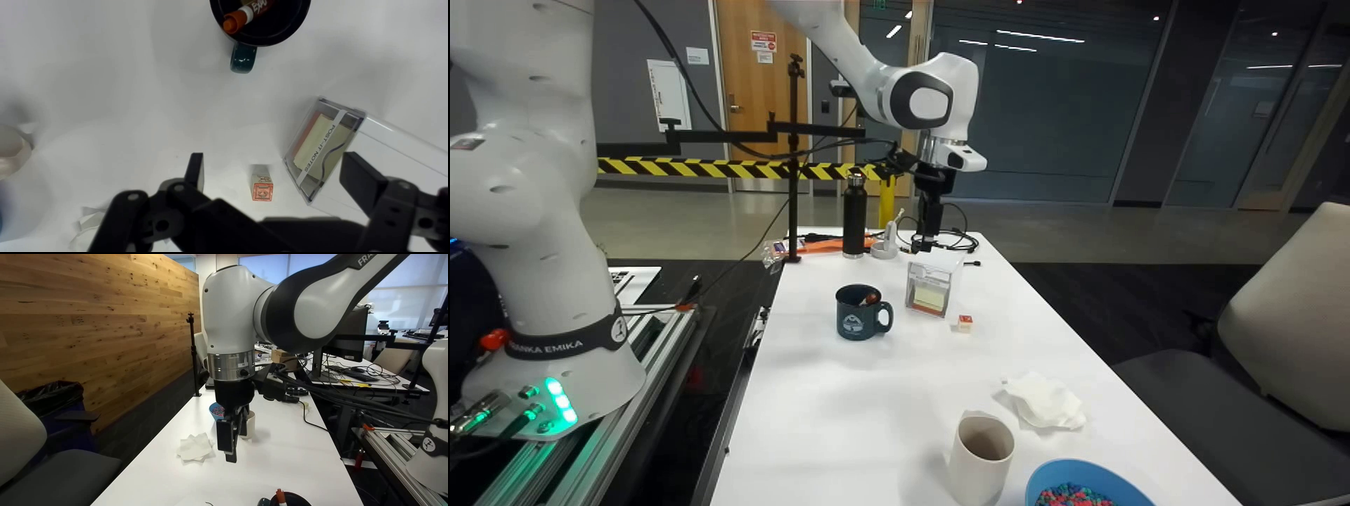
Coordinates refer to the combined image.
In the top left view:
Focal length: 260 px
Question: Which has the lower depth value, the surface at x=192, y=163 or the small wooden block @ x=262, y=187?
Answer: surface at x=192, y=163

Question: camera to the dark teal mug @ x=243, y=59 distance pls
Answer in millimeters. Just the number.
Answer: 290

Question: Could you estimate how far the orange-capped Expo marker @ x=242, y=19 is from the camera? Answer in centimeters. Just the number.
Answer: 26

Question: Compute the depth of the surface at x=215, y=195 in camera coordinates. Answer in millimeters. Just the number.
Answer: 429

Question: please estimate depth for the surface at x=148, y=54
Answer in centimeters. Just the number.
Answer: 36

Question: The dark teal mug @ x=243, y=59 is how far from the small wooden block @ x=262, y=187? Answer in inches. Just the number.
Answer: 8

